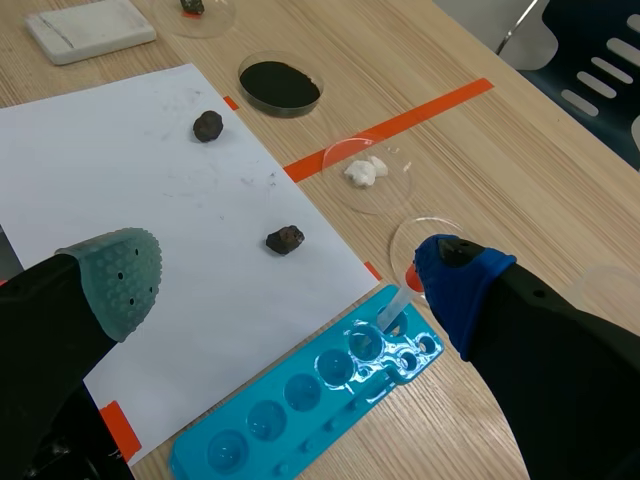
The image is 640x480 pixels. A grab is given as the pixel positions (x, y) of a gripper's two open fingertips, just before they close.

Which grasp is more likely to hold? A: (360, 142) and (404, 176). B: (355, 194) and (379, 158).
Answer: B

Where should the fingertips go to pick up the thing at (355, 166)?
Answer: [[350, 201], [377, 149]]

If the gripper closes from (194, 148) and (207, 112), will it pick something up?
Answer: Yes

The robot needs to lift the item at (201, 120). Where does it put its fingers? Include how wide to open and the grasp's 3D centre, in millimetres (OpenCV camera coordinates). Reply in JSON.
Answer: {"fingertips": [[170, 120], [248, 135]], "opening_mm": 71, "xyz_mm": [-109, -102, 363]}

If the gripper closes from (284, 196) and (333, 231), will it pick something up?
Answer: No

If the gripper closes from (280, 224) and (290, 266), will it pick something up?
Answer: Yes

